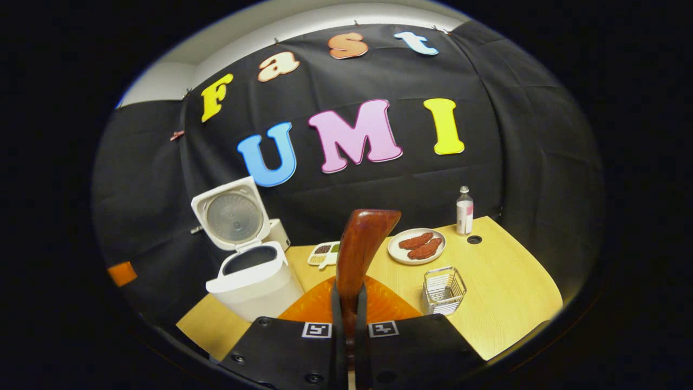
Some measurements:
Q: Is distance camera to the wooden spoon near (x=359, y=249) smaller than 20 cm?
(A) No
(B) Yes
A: (B) Yes
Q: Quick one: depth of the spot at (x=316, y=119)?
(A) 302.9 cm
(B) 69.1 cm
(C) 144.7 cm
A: (B) 69.1 cm
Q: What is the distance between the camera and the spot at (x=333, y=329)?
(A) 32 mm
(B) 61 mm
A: (B) 61 mm
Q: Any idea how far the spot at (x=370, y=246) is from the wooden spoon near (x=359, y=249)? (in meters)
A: 0.007 m.
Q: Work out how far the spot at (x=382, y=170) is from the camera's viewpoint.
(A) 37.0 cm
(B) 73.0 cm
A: (B) 73.0 cm
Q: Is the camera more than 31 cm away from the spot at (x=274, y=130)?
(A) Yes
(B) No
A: (A) Yes
